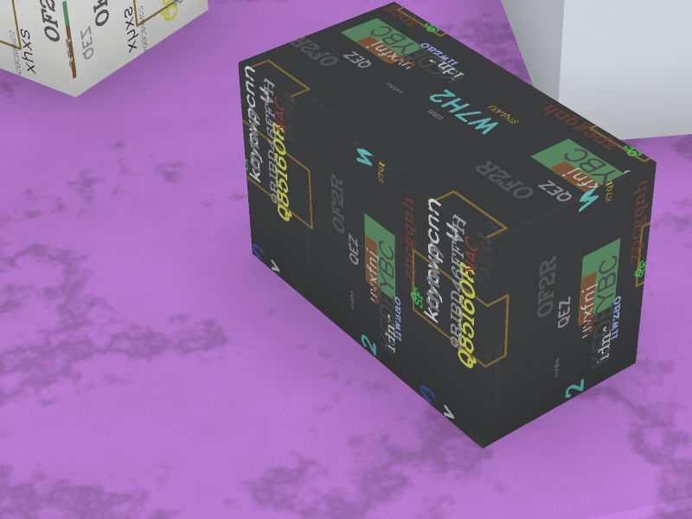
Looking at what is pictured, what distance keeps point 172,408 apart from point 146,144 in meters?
0.152

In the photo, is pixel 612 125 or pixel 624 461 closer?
pixel 624 461

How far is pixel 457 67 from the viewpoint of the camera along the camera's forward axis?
53.5cm

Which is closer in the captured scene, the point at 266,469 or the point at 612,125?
the point at 266,469

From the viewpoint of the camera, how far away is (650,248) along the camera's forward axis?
0.587 meters

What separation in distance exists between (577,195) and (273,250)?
0.436 ft

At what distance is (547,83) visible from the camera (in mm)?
647

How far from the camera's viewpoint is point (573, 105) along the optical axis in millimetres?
630

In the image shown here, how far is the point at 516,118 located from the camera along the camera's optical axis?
0.511 metres

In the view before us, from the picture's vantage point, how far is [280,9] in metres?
0.730

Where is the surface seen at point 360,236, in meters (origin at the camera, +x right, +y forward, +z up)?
(0.004, 0.520, 0.007)

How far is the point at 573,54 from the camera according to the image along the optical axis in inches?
24.28

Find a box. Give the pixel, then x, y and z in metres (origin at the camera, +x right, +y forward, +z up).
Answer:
(447,216), at (0.029, 0.474, 0.012)

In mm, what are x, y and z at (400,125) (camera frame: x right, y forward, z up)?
(16, 509, 40)

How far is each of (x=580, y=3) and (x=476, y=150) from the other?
13.1cm

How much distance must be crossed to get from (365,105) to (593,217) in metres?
0.081

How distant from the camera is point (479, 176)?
0.487 metres

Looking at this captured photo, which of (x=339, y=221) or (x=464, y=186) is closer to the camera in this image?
(x=464, y=186)
